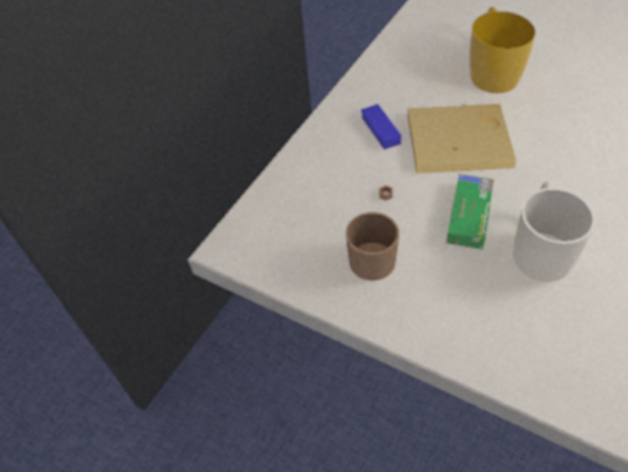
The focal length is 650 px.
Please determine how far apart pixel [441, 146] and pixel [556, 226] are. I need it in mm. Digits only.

173

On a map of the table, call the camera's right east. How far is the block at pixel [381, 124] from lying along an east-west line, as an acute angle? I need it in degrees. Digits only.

67

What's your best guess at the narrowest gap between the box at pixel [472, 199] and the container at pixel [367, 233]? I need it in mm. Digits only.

58

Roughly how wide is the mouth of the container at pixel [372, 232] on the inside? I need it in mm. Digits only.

51

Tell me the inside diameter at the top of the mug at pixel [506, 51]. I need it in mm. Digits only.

79

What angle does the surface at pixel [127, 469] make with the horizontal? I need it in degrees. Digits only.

0

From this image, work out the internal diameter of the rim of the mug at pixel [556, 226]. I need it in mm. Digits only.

67

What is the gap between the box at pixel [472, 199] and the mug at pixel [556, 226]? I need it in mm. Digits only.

30

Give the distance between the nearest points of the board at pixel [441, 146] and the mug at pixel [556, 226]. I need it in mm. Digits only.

73

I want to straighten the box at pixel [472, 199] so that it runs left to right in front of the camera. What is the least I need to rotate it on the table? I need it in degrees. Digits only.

74

